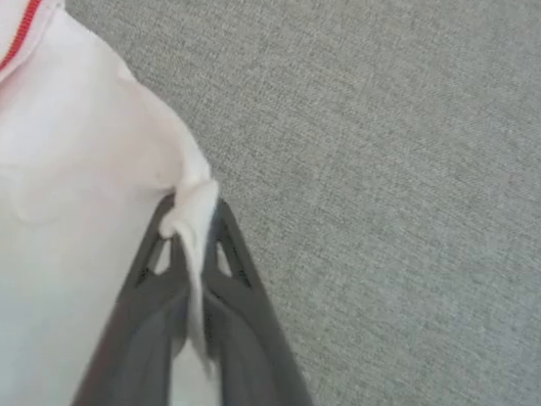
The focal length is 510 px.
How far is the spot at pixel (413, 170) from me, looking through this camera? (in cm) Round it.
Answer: ~17 cm
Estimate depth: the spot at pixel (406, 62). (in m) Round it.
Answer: ~0.17 m
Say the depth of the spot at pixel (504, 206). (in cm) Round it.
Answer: ~18 cm
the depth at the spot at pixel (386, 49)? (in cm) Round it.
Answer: ~17 cm
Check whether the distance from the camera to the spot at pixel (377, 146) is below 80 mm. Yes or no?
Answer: No
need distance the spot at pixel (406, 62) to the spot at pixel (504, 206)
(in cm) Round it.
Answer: ~6 cm
